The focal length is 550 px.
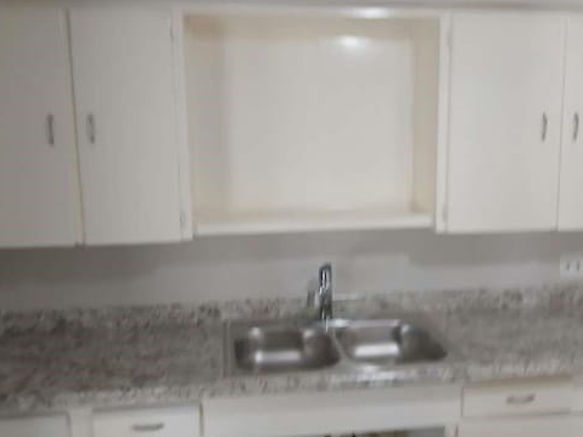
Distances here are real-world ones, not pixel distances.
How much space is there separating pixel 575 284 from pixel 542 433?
800 millimetres

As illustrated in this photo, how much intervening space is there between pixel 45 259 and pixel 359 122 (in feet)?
4.52

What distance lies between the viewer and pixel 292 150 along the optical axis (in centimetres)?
228

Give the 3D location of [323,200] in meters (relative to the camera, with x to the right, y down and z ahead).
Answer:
(0.13, -0.08, 2.33)

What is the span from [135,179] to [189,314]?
0.64 metres

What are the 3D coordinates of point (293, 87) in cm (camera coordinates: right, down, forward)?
(1, -54, 224)

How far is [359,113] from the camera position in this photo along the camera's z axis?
7.50 ft

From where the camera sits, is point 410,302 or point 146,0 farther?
point 410,302

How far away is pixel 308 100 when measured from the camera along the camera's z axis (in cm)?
225

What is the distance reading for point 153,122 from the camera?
1.90 metres

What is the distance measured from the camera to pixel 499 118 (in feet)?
6.57

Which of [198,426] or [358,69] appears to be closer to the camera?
[198,426]

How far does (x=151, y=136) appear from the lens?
1.90 m

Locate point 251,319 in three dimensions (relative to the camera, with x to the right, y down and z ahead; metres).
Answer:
(-0.16, 0.42, 2.29)

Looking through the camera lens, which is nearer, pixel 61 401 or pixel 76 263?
pixel 61 401

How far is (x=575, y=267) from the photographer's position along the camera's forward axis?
2432mm

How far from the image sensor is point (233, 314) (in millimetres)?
2288

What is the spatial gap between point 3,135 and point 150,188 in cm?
50

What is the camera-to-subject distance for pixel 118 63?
1852 millimetres

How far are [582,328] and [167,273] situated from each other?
1.66 metres

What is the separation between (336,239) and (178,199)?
0.72 meters
